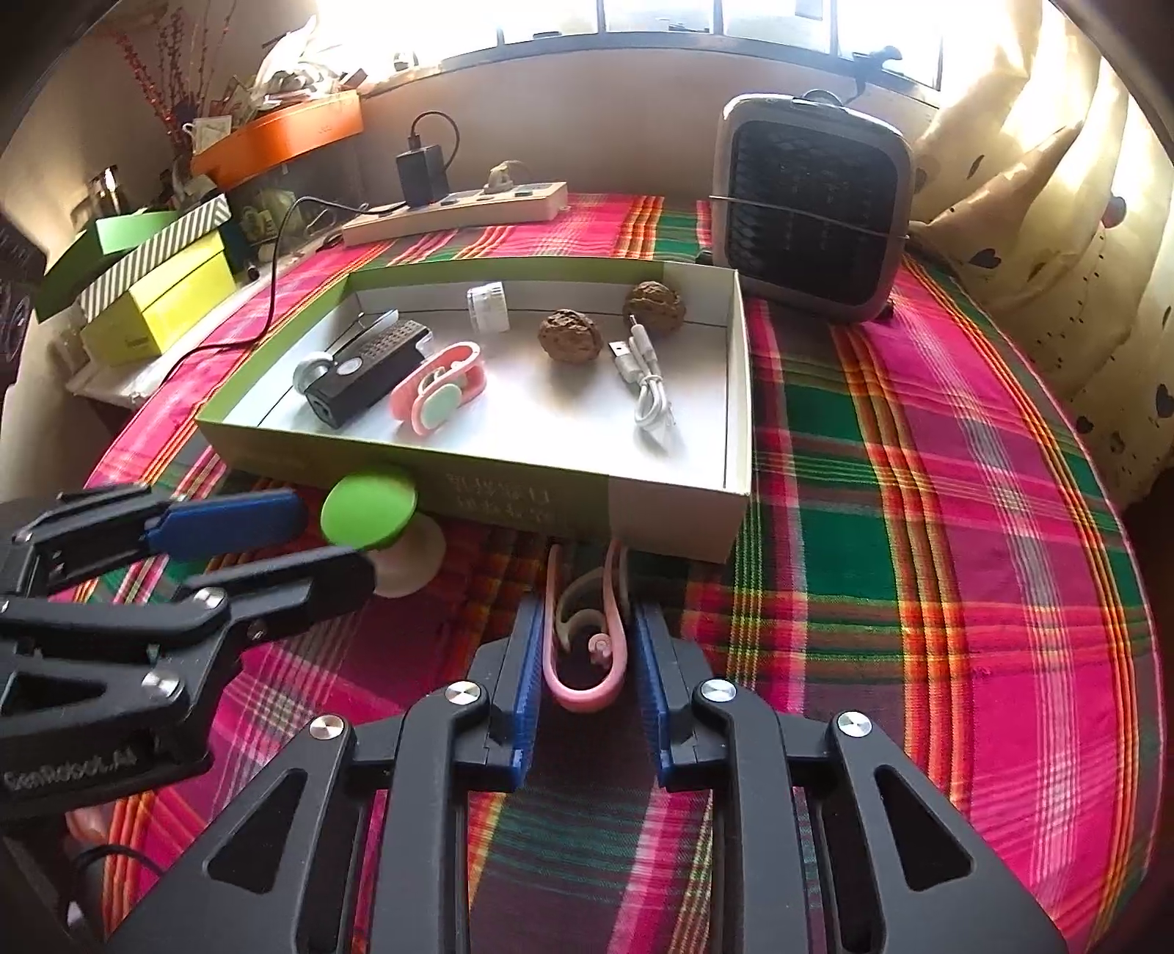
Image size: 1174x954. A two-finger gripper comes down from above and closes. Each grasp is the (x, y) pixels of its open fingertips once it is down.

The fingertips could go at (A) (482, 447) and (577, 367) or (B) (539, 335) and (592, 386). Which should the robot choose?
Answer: B

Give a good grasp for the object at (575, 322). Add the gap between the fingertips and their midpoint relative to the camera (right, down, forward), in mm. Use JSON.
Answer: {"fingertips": [[515, 348], [616, 385]], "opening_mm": 58, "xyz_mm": [-9, -57, 198]}

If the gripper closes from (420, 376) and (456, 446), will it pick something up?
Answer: No

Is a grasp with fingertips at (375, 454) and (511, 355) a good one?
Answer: Yes

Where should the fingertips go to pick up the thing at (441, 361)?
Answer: [[379, 451], [504, 355]]

